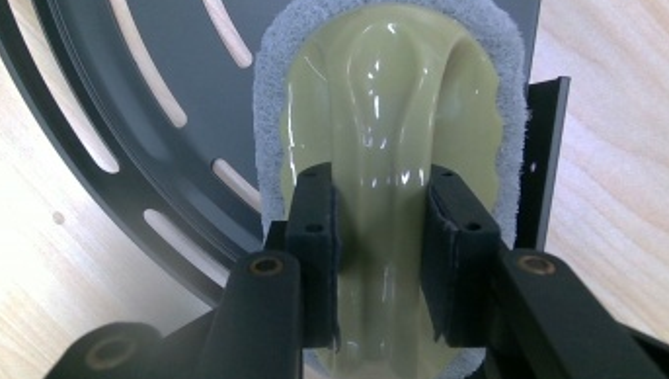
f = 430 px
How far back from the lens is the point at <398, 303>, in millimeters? about 95 mm
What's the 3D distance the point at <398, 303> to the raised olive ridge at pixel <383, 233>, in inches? about 0.6 in
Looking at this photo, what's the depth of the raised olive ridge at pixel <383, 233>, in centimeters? about 9.3 cm
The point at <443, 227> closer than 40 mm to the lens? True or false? false
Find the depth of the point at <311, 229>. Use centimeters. about 7.8 cm
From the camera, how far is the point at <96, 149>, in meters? about 0.198 m
